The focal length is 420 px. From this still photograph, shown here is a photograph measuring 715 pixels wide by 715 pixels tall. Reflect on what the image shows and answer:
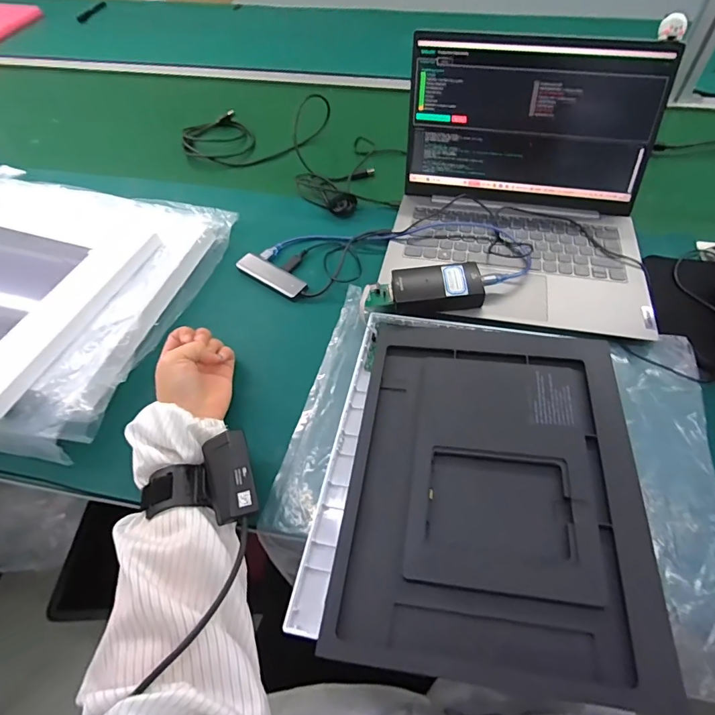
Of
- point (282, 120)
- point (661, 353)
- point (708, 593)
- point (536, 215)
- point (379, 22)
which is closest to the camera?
point (708, 593)

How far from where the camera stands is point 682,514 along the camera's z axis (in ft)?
1.166

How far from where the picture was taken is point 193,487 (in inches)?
14.87

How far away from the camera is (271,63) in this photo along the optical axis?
96.3cm

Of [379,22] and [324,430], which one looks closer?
[324,430]

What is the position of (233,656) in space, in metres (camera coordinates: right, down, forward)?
(-0.080, 0.198, 0.316)

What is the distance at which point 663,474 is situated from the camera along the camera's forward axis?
1.239 ft

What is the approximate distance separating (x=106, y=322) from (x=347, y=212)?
0.331m

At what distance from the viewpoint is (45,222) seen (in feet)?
1.836

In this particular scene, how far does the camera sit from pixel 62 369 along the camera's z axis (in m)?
0.463

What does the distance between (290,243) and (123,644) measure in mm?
444

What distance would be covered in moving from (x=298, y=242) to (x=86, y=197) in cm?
29.5

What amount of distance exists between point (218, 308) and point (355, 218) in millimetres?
231

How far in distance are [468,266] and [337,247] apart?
187 mm

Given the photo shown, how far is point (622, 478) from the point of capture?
348 mm

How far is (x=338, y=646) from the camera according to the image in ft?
1.071

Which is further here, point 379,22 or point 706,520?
point 379,22

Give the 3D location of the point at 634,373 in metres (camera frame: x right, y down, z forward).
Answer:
(0.302, 0.015, 0.428)

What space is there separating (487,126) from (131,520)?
59.4 centimetres

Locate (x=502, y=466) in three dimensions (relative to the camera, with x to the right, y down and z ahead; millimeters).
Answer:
(134, 95, 379)

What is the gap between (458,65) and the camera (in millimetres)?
494

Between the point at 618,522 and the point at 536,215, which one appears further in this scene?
the point at 536,215

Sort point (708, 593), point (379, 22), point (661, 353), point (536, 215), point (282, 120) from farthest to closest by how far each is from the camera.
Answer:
point (379, 22) → point (282, 120) → point (536, 215) → point (661, 353) → point (708, 593)
